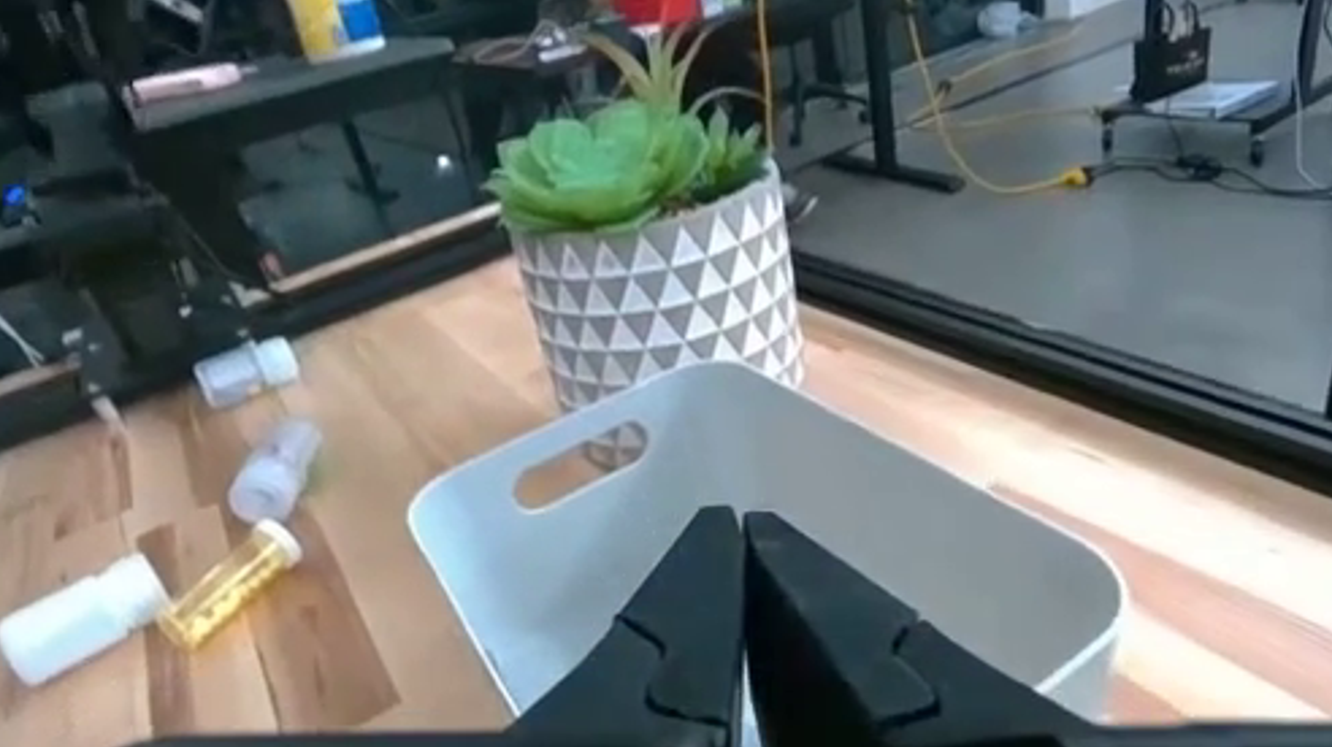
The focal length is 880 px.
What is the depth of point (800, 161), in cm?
390.6
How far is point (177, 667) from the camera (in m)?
0.374
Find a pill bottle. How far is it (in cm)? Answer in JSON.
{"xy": [66, 629], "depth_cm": 37.9}
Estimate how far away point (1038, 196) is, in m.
3.220
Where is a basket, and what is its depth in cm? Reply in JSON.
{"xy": [1005, 580], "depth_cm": 25.2}
